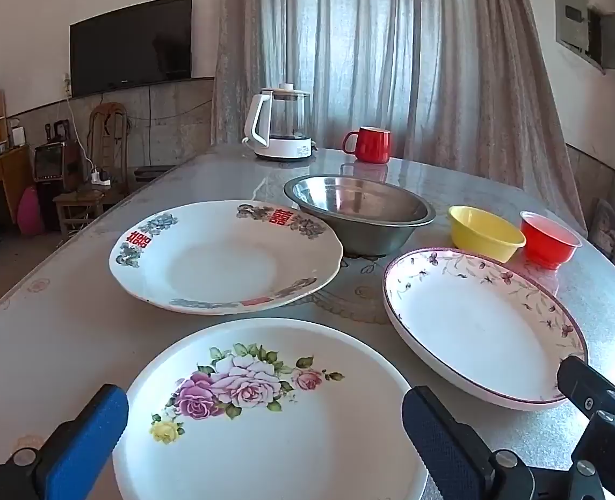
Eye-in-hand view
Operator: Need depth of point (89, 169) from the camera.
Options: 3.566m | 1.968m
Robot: 1.968m
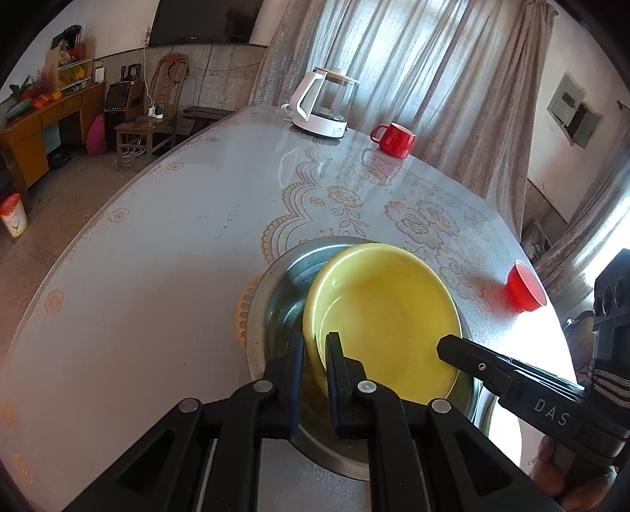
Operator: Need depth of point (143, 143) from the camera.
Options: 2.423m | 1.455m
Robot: 1.455m
